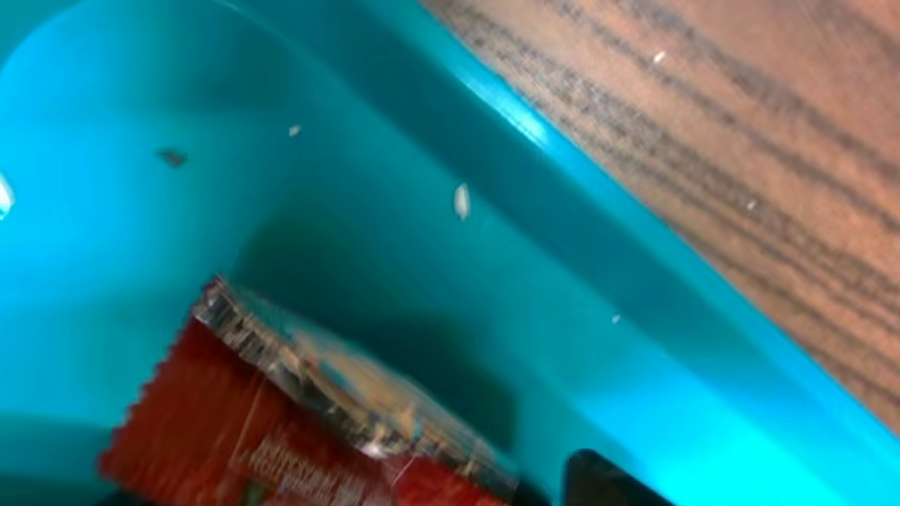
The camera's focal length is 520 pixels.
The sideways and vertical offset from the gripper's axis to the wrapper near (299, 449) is 1.2 cm left and 2.0 cm up.
